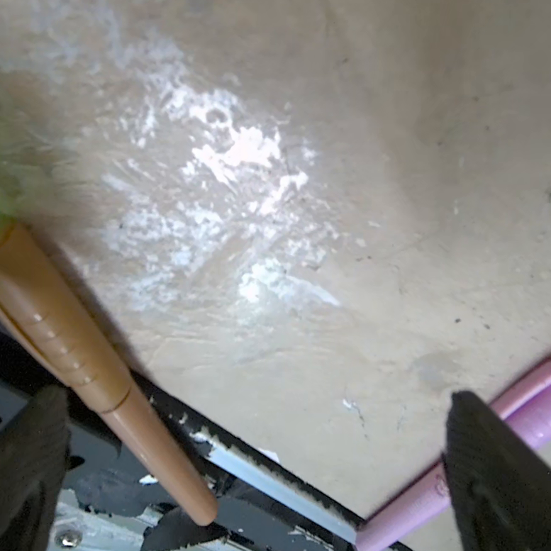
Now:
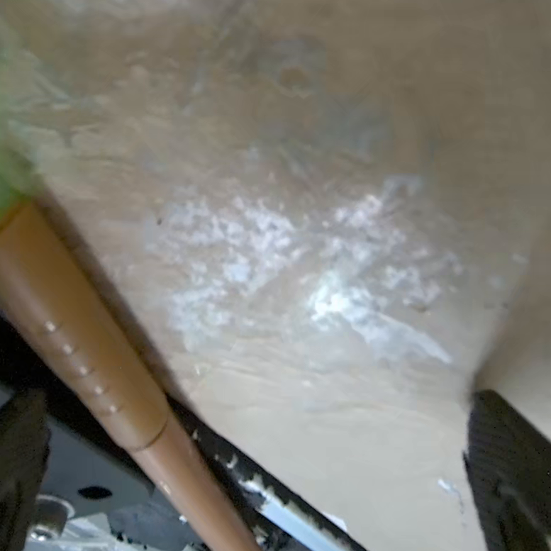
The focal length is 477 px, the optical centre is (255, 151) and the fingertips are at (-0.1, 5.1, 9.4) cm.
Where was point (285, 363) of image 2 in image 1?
[221, 325]
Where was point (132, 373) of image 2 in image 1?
[101, 350]
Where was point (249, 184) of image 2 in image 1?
[187, 191]
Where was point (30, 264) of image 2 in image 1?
[22, 270]
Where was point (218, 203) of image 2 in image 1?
[165, 208]
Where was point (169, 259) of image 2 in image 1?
[129, 254]
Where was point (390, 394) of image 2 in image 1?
[300, 336]
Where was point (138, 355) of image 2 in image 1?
[105, 336]
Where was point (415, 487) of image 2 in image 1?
[327, 411]
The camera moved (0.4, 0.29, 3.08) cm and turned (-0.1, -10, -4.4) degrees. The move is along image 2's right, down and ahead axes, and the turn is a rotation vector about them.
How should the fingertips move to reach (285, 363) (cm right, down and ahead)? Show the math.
In image 1: (221, 325)
Lens distortion: small
With the camera's turn undone = (221, 325) rotated by (0.1, 10, 4.4) degrees = (291, 324)
Parallax in y = 324 - 363 = -39 px
Pixels from centre = 324 - 151 = 173 px
Depth = (focal length * move down - pixels from centre * move ahead) / parallax = (477 * 0.29 - 173 * 3.08) / (-39) = (138.33 - 532.84) / (-39) = -394.51 / (-39) = 10.1 cm
Right of the camera ≈ 0.6 cm
Down from the camera ≈ 4.2 cm
Offset = (right, down, depth) - fingertips = (0.6, 4.2, 10.1) - (-0.1, 5.1, 9.4) = (0.7, -0.9, 0.7) cm
Between the fingers? maybe
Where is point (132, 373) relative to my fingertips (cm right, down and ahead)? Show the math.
In image 1: (101, 350)
Lens distortion: small
With the camera's turn undone = (101, 350) rotated by (0.1, 10, 4.4) degrees = (175, 332)
Parallax in x = 175 - 132 = 43 px
Pixels from centre = 175 - 255 = -80 px
Depth = (focal length * move right - pixels from centre * move ahead) / parallax = (477 * 0.4 - (-80) * 3.08) / 43 = (190.8 - (-246.4)) / 43 = 437.2 / 43 = 10.2 cm
Right of the camera ≈ -2.6 cm
Down from the camera ≈ 4.4 cm
Offset = (right, down, depth) - fingertips = (-2.6, 4.4, 10.2) - (-0.1, 5.1, 9.4) = (-2.5, -0.7, 0.8) cm
Between the fingers? maybe
